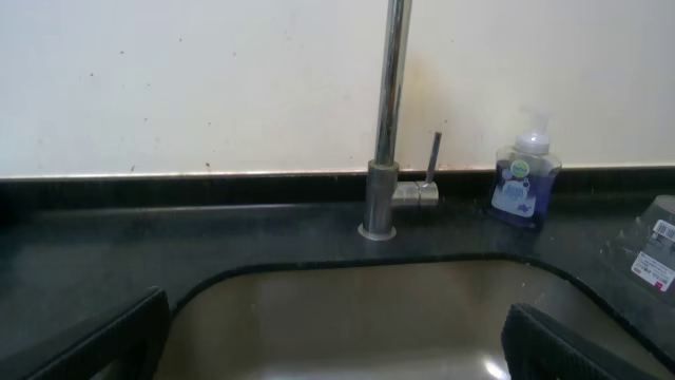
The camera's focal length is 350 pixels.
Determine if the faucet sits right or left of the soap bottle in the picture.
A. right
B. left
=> B
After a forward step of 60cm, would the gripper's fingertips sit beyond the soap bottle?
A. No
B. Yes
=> B
